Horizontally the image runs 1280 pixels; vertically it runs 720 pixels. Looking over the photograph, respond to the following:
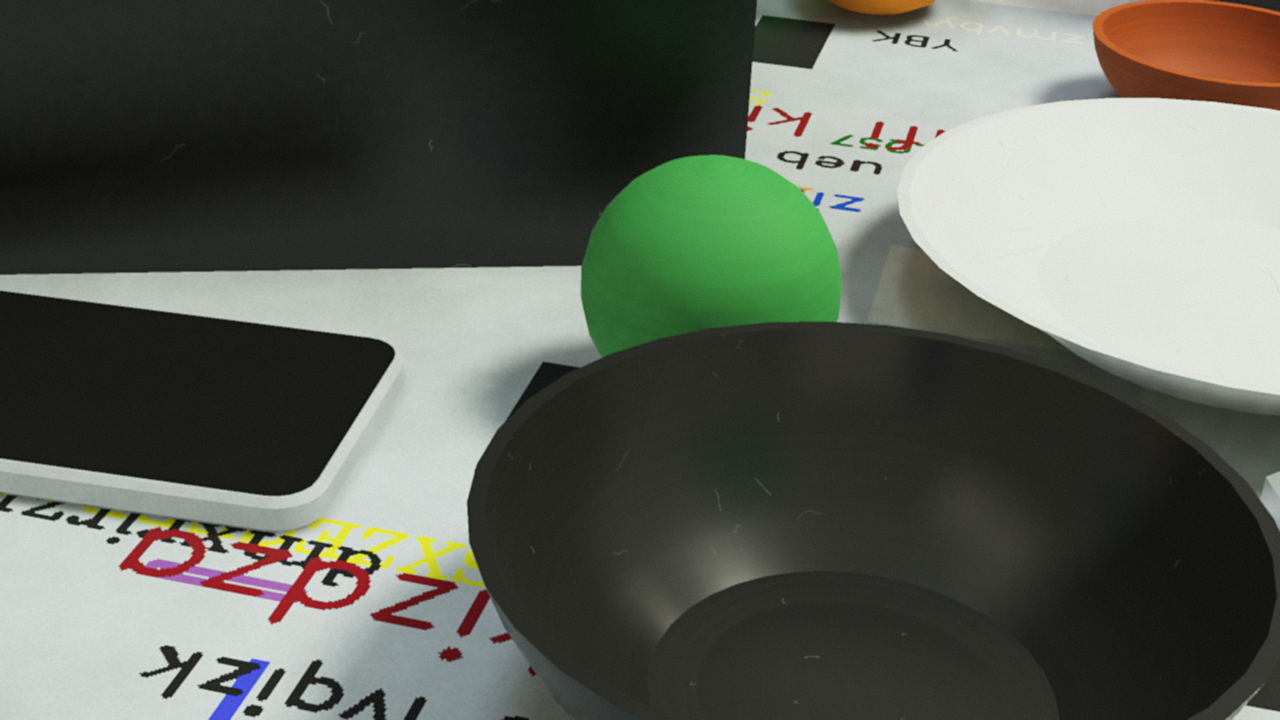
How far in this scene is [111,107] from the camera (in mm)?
436

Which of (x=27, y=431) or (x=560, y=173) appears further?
(x=560, y=173)

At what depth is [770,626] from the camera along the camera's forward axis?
335mm

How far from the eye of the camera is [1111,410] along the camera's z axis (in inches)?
13.31

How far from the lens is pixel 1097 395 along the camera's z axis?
34.0 centimetres

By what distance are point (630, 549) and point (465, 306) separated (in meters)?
0.129

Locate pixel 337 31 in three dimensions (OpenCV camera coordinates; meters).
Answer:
(-0.071, -0.077, 0.434)

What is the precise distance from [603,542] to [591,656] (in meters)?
0.028

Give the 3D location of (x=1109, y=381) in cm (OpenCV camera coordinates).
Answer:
(11.0, 0.5, 43.0)

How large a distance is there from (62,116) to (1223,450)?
27.7 cm

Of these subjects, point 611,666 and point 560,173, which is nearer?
point 611,666

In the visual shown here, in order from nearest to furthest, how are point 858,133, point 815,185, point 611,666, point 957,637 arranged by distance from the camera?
1. point 611,666
2. point 957,637
3. point 815,185
4. point 858,133

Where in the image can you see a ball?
(706, 254)

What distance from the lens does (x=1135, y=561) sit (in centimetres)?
32.7

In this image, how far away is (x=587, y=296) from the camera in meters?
0.392

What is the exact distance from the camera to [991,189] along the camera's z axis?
0.491m

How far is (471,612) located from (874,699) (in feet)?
0.251

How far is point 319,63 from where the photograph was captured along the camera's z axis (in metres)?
0.437
